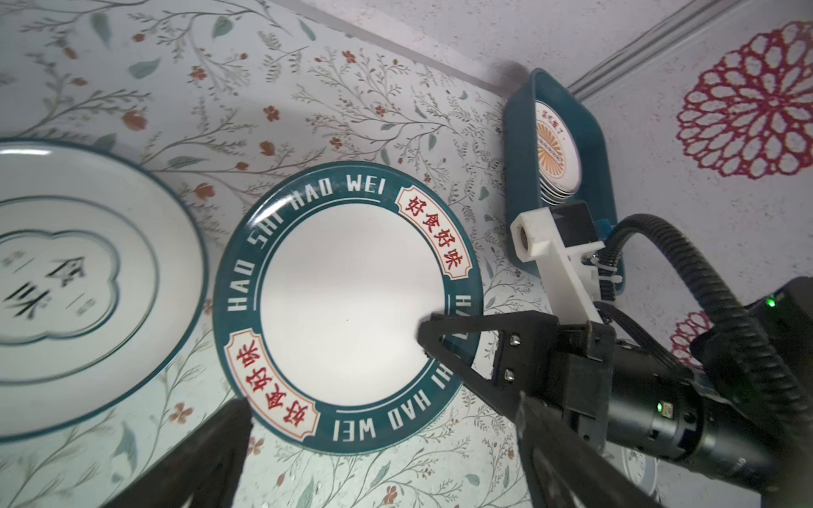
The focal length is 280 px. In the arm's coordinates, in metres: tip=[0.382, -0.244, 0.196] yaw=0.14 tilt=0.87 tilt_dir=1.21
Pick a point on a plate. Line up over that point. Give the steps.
Plate: pixel (348, 258)
Spot straight below the gripper: (295, 377)
Error right in the image ≈ 0.028 m
Error up in the image ≈ 0.075 m
Image right, in the arm's axes = (cos(yaw), sin(yaw)) = (cos(0.14), sin(0.14)) = (0.990, 0.140)
Image up, in the arm's axes = (-sin(yaw), cos(yaw)) = (-0.140, 0.990)
Move = error right · image right + error up · image up = 0.028 · (0.990, 0.140) + 0.075 · (-0.140, 0.990) = (0.017, 0.078) m
Goal = tip + move = (0.382, -0.244) + (0.017, 0.078) = (0.399, -0.166) m
Distance to move = √(0.017² + 0.078²) = 0.080 m
Lined up to begin with (within 0.02 m)? 0.080 ≥ 0.02, so no
